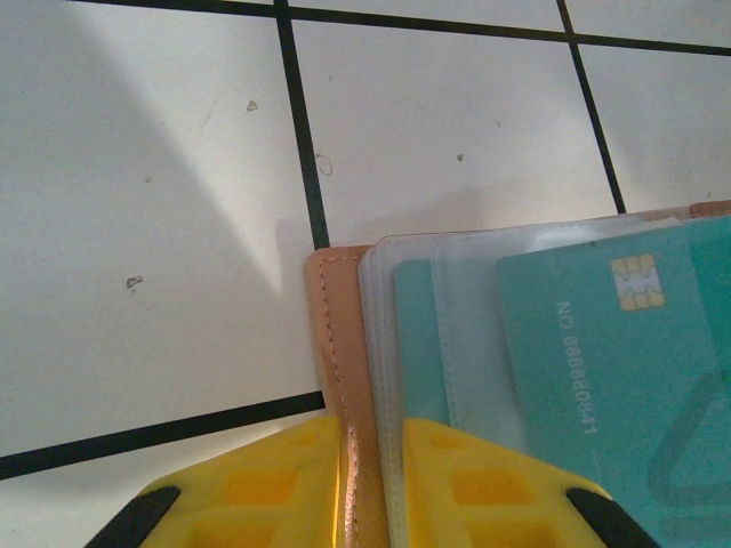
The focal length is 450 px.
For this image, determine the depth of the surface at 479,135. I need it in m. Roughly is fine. From the look of it, the surface at 479,135 is 0.13 metres from the camera.
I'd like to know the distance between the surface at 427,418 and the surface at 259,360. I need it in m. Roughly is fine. Taking depth into account, the surface at 427,418 and the surface at 259,360 are 0.04 metres apart.
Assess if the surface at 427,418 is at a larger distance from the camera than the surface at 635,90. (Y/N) N.
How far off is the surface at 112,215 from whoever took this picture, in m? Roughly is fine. In this image, the depth of the surface at 112,215 is roughly 0.10 metres.
